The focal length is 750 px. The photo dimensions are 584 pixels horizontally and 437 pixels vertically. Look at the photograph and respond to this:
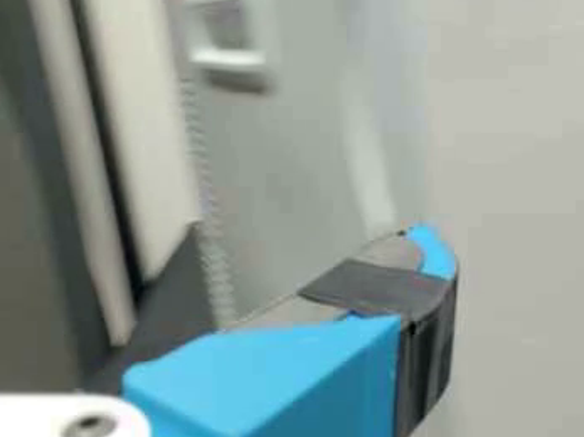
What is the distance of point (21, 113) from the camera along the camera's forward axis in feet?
5.35

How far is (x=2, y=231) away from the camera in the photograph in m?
1.63

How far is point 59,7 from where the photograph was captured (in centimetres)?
167.4

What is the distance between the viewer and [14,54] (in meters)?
1.62

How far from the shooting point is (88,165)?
172.9cm
